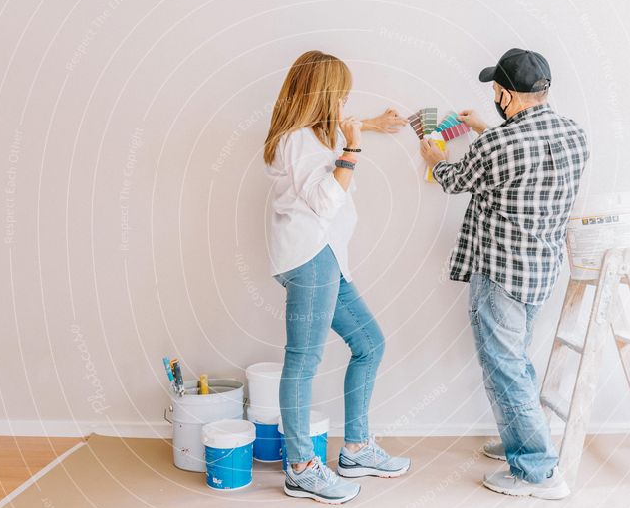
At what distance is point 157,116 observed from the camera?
6.59 ft

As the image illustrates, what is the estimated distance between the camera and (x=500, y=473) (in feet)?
5.34

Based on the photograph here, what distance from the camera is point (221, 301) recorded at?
6.60 ft

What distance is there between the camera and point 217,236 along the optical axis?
2.00 meters

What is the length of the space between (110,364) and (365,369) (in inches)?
35.5

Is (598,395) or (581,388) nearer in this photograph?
(581,388)

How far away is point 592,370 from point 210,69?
1437 mm

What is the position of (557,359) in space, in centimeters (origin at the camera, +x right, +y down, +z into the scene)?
(71, 31, 178)

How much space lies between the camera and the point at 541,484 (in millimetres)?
1542

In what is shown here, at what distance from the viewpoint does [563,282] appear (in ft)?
6.25

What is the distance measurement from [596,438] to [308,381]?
96cm

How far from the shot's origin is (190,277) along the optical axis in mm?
2021

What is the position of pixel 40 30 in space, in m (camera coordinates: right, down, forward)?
(-0.92, -0.75, 2.05)

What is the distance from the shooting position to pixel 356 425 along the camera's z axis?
67.8 inches

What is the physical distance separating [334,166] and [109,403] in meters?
1.15

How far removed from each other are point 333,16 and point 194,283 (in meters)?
0.96

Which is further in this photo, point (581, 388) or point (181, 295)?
point (181, 295)

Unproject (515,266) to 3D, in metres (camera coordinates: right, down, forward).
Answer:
(0.51, 0.03, 1.54)

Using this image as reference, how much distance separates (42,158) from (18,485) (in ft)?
3.38

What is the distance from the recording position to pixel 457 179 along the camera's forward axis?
1608mm

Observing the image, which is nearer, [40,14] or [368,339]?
[368,339]
